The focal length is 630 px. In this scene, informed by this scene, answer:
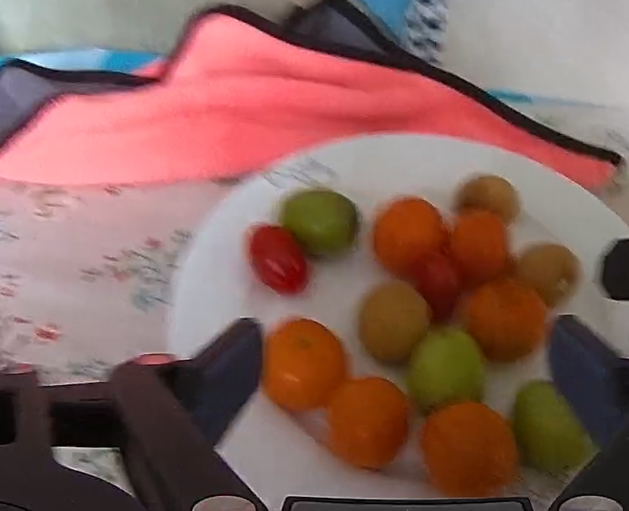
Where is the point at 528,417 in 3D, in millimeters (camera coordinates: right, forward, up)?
(67, 191, -54)

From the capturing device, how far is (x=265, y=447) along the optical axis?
0.667 ft

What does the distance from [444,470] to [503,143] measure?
18.7 centimetres

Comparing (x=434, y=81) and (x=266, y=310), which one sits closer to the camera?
(x=266, y=310)

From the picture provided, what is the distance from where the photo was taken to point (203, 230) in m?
0.262

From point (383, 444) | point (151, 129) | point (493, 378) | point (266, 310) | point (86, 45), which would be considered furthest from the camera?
point (86, 45)

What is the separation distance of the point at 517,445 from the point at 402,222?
10.0 centimetres

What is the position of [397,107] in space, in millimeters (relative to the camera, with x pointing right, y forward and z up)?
(42, 314, 76)

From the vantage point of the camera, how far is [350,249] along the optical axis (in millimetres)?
258

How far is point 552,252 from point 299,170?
0.121 m

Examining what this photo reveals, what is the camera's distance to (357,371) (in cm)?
23.2

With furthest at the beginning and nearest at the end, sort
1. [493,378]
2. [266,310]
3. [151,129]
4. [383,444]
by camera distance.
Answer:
[151,129], [266,310], [493,378], [383,444]

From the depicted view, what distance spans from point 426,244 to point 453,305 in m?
0.027

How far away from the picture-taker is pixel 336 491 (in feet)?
0.635

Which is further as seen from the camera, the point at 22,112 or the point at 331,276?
the point at 22,112

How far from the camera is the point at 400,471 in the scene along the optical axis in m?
0.201

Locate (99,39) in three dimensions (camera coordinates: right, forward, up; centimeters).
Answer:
(-15.3, 39.8, 14.3)

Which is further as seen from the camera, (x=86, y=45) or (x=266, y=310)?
(x=86, y=45)

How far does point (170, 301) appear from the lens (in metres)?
0.257

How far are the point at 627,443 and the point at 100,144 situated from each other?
0.274m

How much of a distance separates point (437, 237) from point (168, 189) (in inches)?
5.32

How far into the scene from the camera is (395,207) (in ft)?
0.830

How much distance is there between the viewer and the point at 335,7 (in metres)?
0.338
